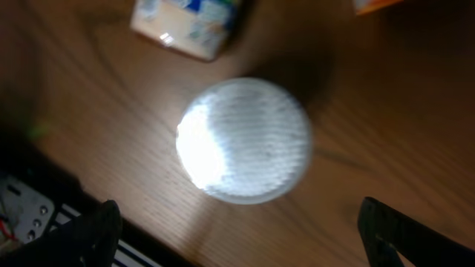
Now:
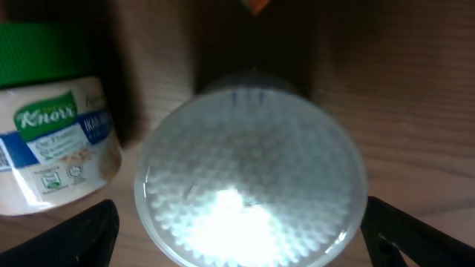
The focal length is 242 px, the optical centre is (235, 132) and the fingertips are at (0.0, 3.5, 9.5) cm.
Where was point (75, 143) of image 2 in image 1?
[219, 20]
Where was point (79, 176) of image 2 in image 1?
[206, 42]
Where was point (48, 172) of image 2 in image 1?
[196, 25]
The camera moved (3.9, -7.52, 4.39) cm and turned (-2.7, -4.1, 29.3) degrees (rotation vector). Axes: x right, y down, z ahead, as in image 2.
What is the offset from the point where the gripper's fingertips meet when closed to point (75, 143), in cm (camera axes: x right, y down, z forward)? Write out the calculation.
Match in image 1: (219, 20)
Lens distortion: small
With the camera's turn undone = (219, 20) rotated by (2.7, 4.1, -29.3) degrees = (179, 26)
Disparity in y = 26 - 143 = -117 px
Pixels from centre = 26 - 132 = -106 px
Depth = (focal length × move down - pixels from centre × move ahead) / disparity = (242 × (-7.52) - (-106) × 4.39) / (-117) = (-1819.84 - (-465.34)) / (-117) = -1354.5 / (-117) = 11.6 cm
Right of the camera = (x - centre x) × depth / focal length = (75 - 235) × 11.6 / 242 = -7.7 cm
Down from the camera = (y - centre y) × depth / focal length = (143 - 132) × 11.6 / 242 = 0.5 cm
From the fingertips = (right, down, depth) - fingertips = (-7.7, 0.5, 11.6) - (0.0, 3.5, 9.5) = (-7.7, -3.0, 2.1) cm
Between the fingers? no
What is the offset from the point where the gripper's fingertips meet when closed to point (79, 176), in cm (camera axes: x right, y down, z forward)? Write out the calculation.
Match in image 1: (206, 42)
Lens distortion: small
With the camera's turn undone = (206, 42) rotated by (2.7, 4.1, -29.3) degrees = (179, 52)
Disparity in y = 52 - 176 = -124 px
Pixels from centre = 52 - 132 = -80 px
Depth = (focal length × move down - pixels from centre × move ahead) / disparity = (242 × (-7.52) - (-80) × 4.39) / (-124) = (-1819.84 - (-351.2)) / (-124) = -1468.64 / (-124) = 11.8 cm
Right of the camera = (x - centre x) × depth / focal length = (79 - 235) × 11.8 / 242 = -7.6 cm
Down from the camera = (y - centre y) × depth / focal length = (176 - 132) × 11.8 / 242 = 2.1 cm
From the fingertips = (right, down, depth) - fingertips = (-7.6, 2.1, 11.8) - (0.0, 3.5, 9.5) = (-7.6, -1.4, 2.3) cm
Between the fingers? no
